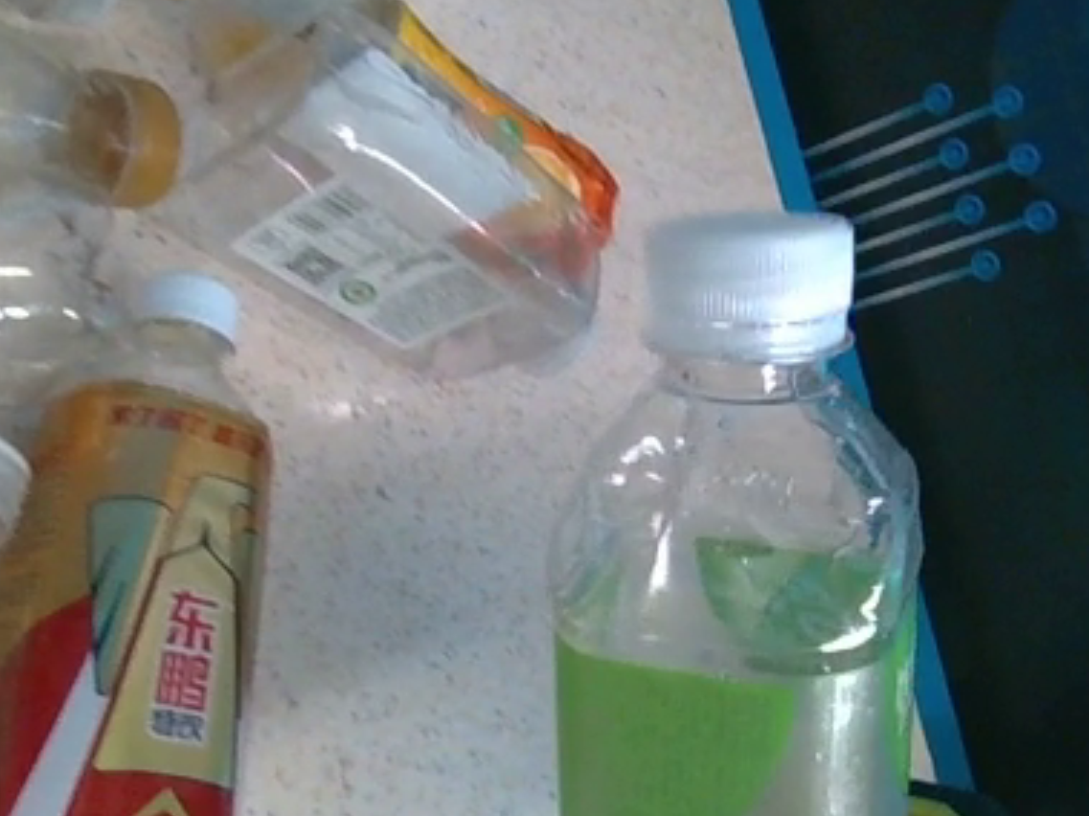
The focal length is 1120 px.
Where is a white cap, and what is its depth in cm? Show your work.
Location: (748, 285)
Edge pixels: (647, 288), (851, 288)
Size in the image = 851 - 647 = 204 px
Physical size: about 3.1 cm
Distance from the camera = focal length * physical size / size in the image = 1120 * 3.1 / 204 = 17.0 cm
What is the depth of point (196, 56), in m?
0.38
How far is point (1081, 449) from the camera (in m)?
0.68
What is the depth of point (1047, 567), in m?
0.70
